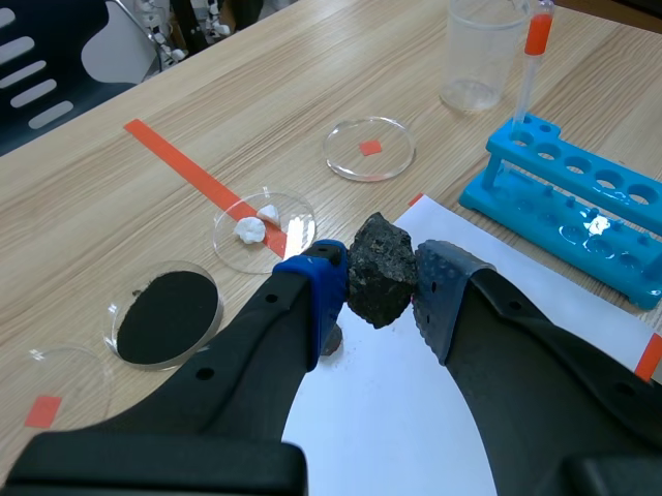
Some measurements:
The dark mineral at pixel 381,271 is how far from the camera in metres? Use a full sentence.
Relative to the camera, the dark mineral at pixel 381,271 sits at a depth of 0.131 m.
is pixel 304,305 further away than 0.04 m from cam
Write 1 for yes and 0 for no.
1
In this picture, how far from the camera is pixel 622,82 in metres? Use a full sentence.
From the viewpoint of this photo, pixel 622,82 is 0.447 m away.
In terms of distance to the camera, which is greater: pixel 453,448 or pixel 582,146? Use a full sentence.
Of pixel 453,448 and pixel 582,146, the more distant from the viewpoint is pixel 582,146.
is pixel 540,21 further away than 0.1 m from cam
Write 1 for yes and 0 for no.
1
